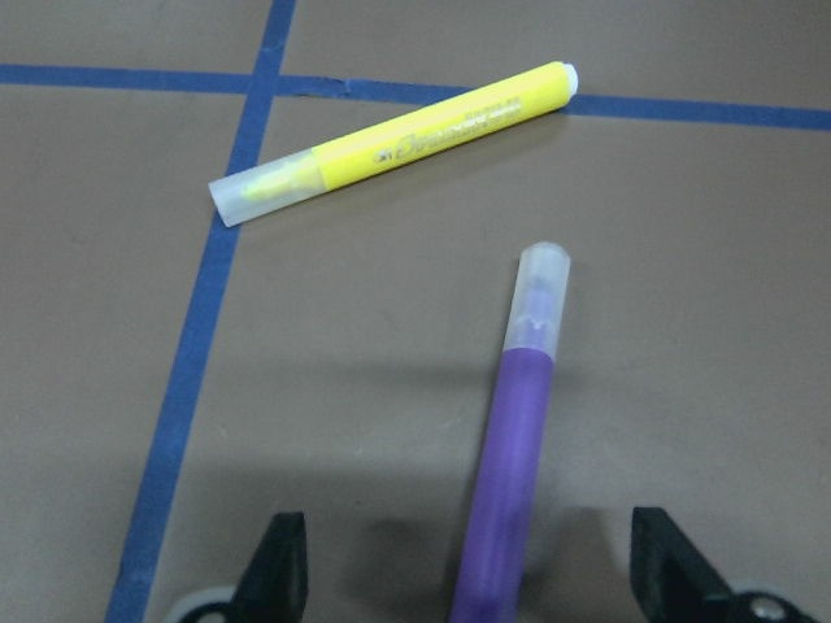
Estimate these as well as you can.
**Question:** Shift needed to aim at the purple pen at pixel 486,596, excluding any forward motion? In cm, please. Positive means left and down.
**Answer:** [-0.4, +1.1]

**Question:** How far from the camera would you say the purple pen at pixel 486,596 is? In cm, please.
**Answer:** 14.9

